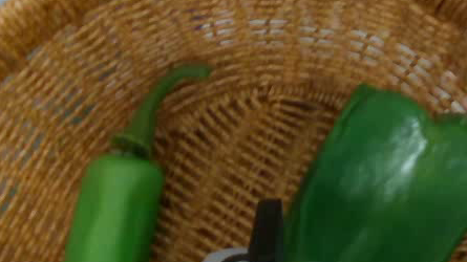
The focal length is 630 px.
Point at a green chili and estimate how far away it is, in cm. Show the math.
Location: (107, 238)
Endpoints: (74, 214), (152, 238)
Size in pixels = √((152 − 74)² + (238 − 214)²) = 82 px
Physical size ≈ 3.1 cm
Distance = focal length × physical size / size in pixels = 630 × 3.1 / 82 = 23.8 cm
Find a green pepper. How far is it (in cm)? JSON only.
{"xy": [396, 196], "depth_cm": 20.9}
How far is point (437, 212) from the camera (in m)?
0.210
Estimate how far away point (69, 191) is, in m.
0.274
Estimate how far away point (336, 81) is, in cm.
27.0
